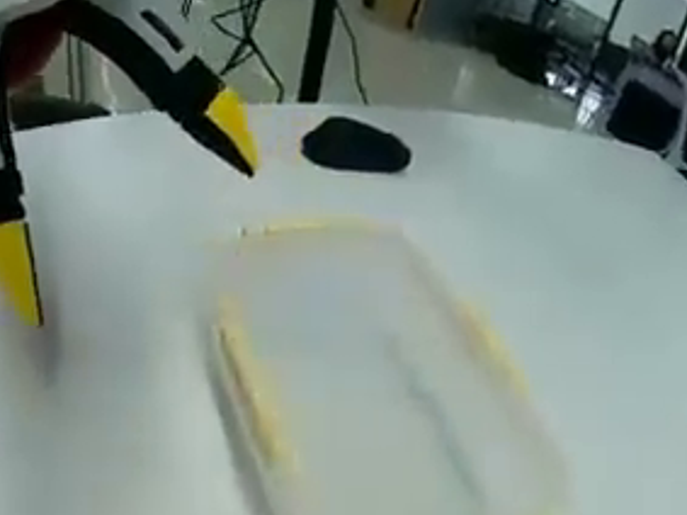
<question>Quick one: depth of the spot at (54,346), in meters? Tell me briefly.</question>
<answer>0.253 m or so.</answer>
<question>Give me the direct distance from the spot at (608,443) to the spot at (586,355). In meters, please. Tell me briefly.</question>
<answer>About 0.077 m.</answer>
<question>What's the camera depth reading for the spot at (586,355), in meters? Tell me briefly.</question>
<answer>I'd say 0.350 m.</answer>
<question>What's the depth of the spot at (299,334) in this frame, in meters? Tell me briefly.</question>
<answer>The spot at (299,334) sits about 0.299 m away.</answer>
